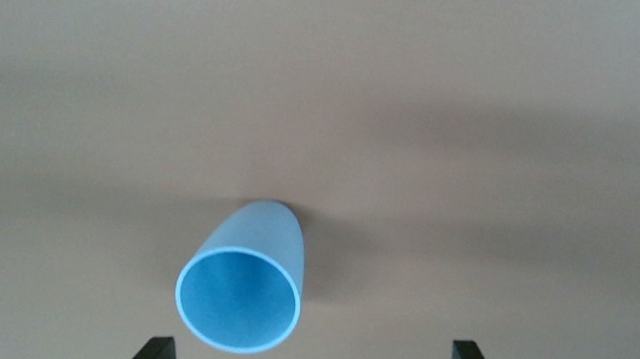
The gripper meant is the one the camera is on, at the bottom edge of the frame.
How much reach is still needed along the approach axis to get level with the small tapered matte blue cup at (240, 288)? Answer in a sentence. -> Looking down the gripper's axis, the fingertips are behind the small tapered matte blue cup at (240, 288) by 0.189 metres.
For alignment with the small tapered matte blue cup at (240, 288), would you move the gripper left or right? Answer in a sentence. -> To grasp the small tapered matte blue cup at (240, 288), the jaws have to slide left.
